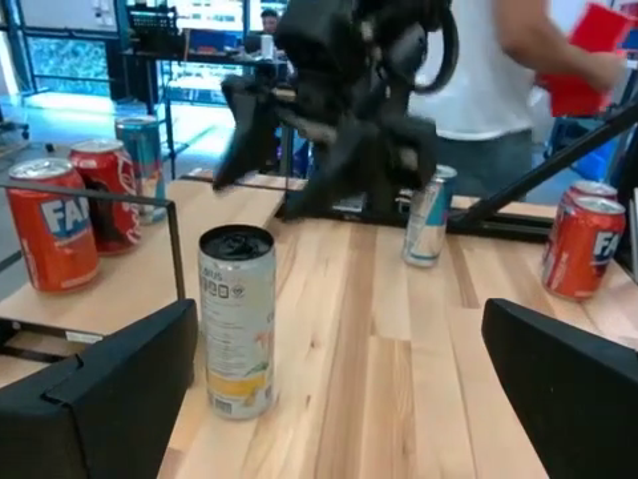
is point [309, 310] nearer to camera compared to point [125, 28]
Yes
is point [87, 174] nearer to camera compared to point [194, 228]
Yes
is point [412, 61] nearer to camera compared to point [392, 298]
Yes
